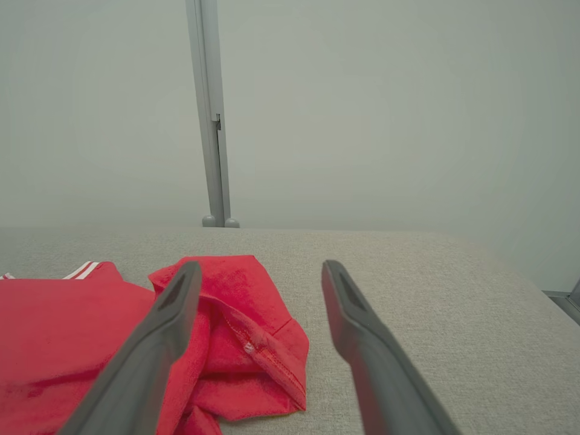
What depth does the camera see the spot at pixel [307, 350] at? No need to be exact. 23 cm.
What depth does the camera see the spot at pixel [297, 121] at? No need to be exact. 69 cm.
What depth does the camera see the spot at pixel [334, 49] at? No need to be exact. 63 cm.
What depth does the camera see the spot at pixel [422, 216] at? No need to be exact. 79 cm.
